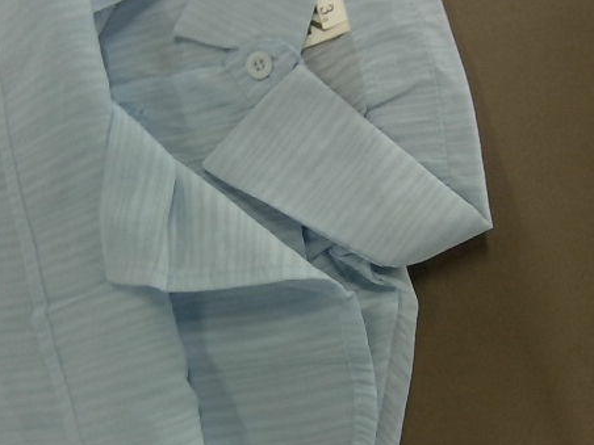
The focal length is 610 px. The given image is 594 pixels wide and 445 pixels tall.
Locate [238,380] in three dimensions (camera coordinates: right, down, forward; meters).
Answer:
(-0.024, 0.065, 0.255)

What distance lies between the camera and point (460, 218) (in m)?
0.24

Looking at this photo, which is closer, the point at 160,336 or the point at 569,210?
the point at 569,210

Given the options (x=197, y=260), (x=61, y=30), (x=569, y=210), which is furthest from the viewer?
(x=61, y=30)

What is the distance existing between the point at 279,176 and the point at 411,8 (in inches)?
3.61

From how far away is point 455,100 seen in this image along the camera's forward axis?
0.826ft

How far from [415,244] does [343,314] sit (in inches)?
1.60

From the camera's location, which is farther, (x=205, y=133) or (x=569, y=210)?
(x=205, y=133)

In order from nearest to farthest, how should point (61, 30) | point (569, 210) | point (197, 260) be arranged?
point (569, 210), point (197, 260), point (61, 30)

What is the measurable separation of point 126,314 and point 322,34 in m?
0.15

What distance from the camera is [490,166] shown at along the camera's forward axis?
249 mm

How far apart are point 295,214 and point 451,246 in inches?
2.57

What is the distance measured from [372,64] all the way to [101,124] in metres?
0.12

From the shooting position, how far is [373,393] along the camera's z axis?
0.24m

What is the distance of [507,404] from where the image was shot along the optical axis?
239mm

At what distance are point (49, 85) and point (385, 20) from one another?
15.8 centimetres

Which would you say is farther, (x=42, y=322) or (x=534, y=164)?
(x=42, y=322)

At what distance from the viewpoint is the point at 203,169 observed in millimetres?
272

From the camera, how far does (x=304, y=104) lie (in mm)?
263

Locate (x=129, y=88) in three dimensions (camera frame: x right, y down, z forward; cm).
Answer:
(-7.7, -6.2, 27.8)

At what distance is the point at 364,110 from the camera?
25.9 centimetres

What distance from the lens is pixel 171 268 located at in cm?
26.5

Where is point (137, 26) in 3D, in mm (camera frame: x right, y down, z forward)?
(-74, -91, 279)
